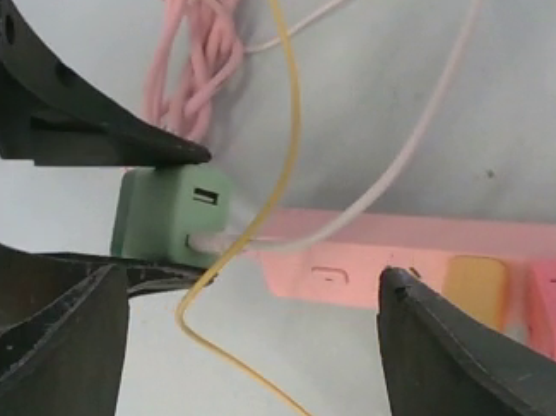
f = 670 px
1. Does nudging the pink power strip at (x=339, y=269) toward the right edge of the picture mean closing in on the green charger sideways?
no
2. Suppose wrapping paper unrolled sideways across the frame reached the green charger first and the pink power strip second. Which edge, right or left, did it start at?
left
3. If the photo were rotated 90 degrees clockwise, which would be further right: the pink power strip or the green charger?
the green charger
